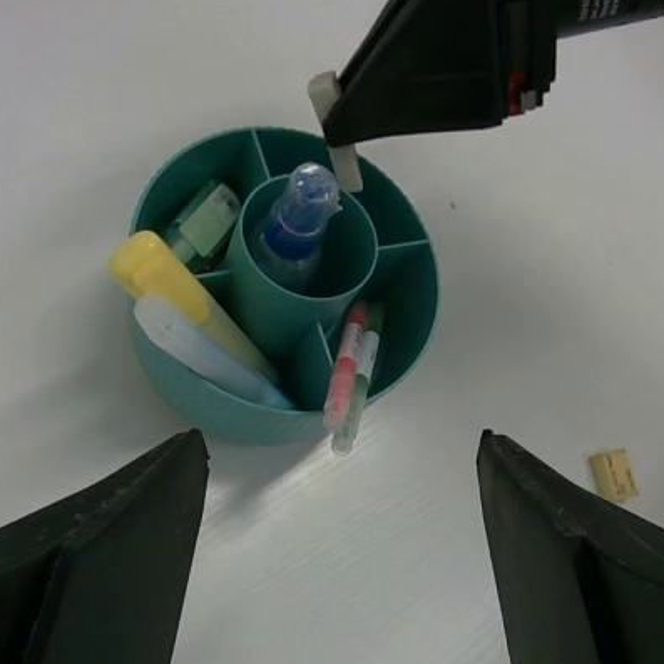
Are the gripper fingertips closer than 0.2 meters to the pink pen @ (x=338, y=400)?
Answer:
Yes.
